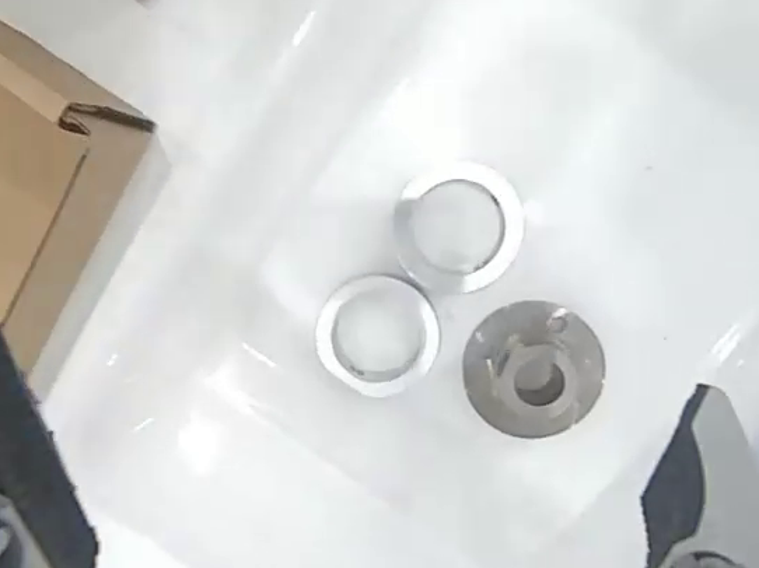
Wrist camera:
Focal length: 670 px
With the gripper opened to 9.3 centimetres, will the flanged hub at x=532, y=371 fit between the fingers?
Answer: yes
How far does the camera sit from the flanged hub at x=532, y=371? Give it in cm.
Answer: 25.9
